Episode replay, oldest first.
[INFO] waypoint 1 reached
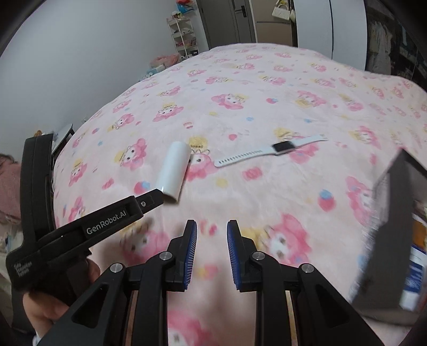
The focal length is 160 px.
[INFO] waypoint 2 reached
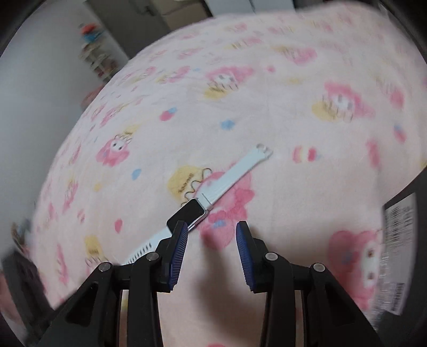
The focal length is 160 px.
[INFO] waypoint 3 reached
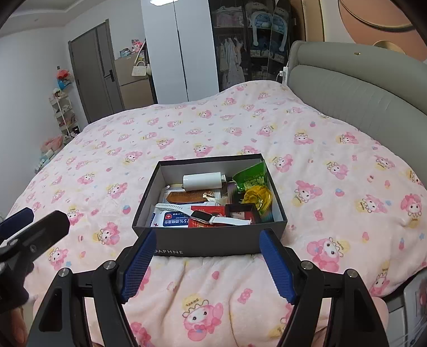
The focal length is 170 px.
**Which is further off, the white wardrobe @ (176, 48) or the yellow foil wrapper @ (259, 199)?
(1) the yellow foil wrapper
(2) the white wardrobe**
(2) the white wardrobe

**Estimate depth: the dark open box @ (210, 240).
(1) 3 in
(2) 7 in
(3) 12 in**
(3) 12 in

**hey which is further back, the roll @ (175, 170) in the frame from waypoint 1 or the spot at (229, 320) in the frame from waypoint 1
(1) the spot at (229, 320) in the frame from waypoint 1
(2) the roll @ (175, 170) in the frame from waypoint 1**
(2) the roll @ (175, 170) in the frame from waypoint 1

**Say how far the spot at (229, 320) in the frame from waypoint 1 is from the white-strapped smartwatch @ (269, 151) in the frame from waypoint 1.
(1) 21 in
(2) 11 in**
(2) 11 in

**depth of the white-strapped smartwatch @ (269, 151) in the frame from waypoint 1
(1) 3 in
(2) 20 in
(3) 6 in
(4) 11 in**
(4) 11 in

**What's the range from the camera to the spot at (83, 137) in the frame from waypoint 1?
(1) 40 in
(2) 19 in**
(2) 19 in

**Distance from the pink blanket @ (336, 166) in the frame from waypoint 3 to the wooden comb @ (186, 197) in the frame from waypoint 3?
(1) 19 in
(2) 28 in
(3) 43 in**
(1) 19 in

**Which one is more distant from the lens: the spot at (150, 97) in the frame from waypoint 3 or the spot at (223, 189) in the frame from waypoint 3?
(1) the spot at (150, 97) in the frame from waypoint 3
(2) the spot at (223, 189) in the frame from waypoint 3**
(1) the spot at (150, 97) in the frame from waypoint 3

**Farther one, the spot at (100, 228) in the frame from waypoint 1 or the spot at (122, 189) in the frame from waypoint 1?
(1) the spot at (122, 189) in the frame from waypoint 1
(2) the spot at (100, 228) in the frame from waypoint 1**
(1) the spot at (122, 189) in the frame from waypoint 1

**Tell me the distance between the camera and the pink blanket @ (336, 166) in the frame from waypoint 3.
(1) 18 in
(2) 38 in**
(1) 18 in

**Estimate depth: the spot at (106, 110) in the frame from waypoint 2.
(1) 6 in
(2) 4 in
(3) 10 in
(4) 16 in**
(4) 16 in

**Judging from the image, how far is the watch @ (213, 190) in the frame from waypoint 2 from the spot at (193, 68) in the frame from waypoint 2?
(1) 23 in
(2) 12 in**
(2) 12 in

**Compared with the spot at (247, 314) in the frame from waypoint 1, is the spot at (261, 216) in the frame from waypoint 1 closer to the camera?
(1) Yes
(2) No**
(2) No

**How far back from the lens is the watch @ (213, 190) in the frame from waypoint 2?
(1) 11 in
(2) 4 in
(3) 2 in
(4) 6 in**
(4) 6 in

